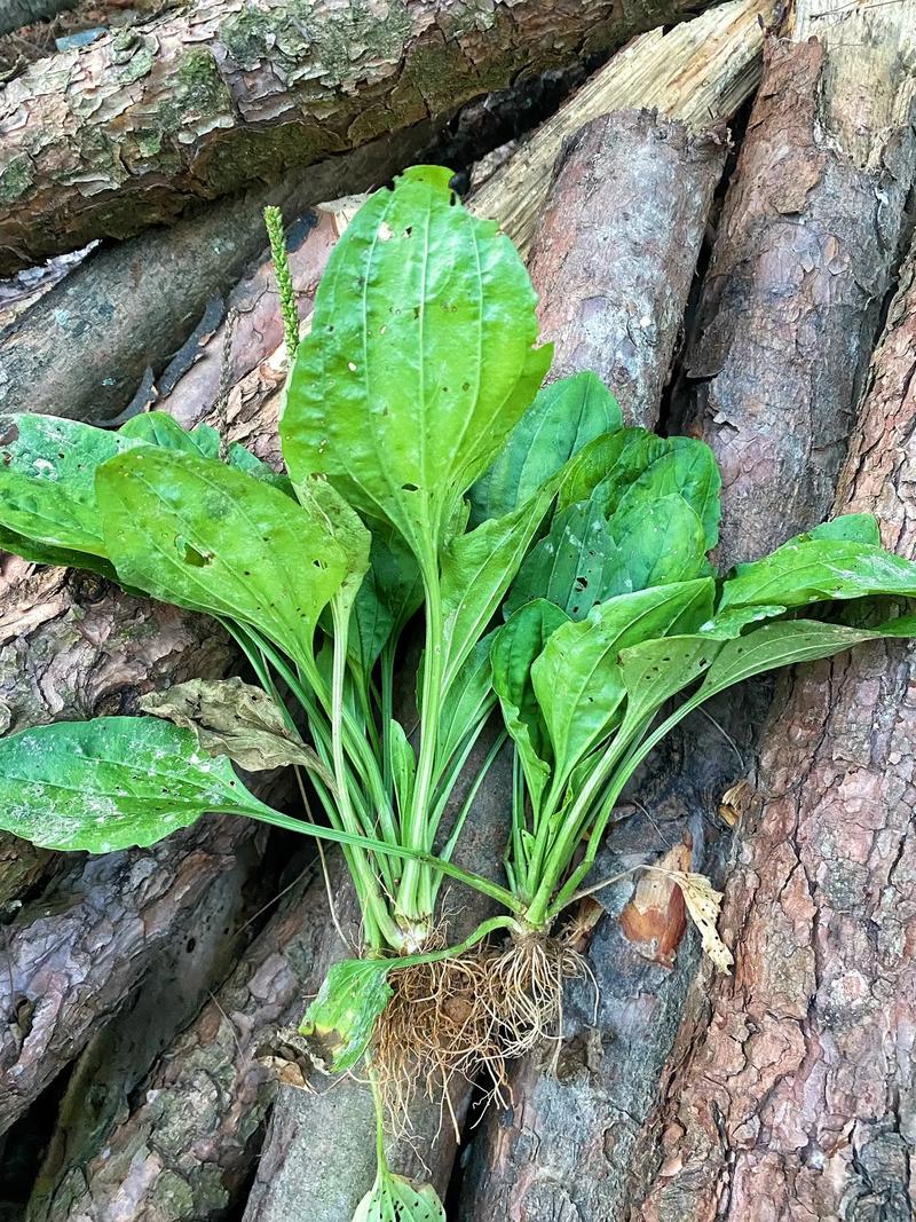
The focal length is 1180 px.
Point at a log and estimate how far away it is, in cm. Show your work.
Position in the image: (623, 250)
Opposite edges: (628, 420), (645, 110)
Span in the image = √((645 - 628)² + (420 - 110)²) = 310 px
Real span ≈ 17.9 cm
Depth = focal length × real span / span in the image = 1180 × 17.9 / 310 = 68.1 cm
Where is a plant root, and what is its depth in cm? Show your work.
Position in the image: (471, 1019)
Opposite edges: (380, 1082), (573, 948)
Span in the image = √((573 - 380)² + (1082 - 948)²) = 235 px
Real span ≈ 10.4 cm
Depth = focal length × real span / span in the image = 1180 × 10.4 / 235 = 52.2 cm
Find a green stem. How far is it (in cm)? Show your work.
Position in the image: (425, 765)
Opposite edges: (415, 923), (433, 552)
Span in the image = √((433 - 415)² + (923 - 552)²) = 371 px
Real span ≈ 16.0 cm
Depth = focal length × real span / span in the image = 1180 × 16.0 / 371 = 50.9 cm
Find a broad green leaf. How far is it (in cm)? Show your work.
Position in the image: (413, 357)
Opposite edges: (384, 518), (445, 170)
Span in the image = √((445 - 384)² + (518 - 170)²) = 353 px
Real span ≈ 13.2 cm
Depth = focal length × real span / span in the image = 1180 × 13.2 / 353 = 44.1 cm
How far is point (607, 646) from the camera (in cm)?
48.0
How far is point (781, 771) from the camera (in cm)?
54.2
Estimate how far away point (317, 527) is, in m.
0.457
